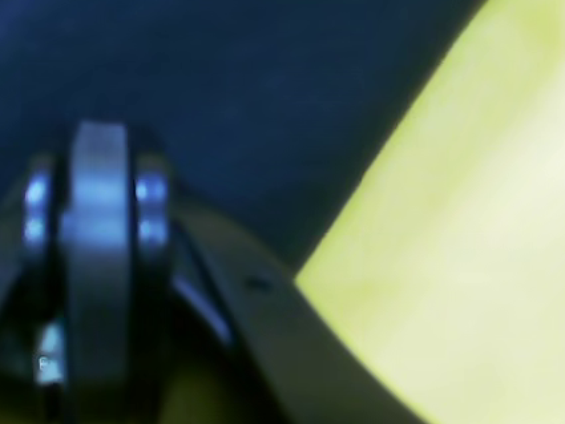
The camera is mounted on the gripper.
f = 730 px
**Which has the larger distance to the camera, pixel (84, 173) or pixel (383, 250)?**
Pixel (383, 250).

**does pixel (527, 423) sit further than 0.09 m away from the lens**
Yes.

**From the camera, how far is pixel (516, 206) in m?**
About 0.203 m.

**How far back from the lens is pixel (404, 350) in m?**
About 0.190 m.

**How far from the camera would you say pixel (130, 219) is in m?**
About 0.093 m.

**From pixel (516, 206), how far is pixel (383, 250) in m?**
About 0.036 m.

**From pixel (404, 350), how far is pixel (130, 219) in m?**
About 0.113 m.

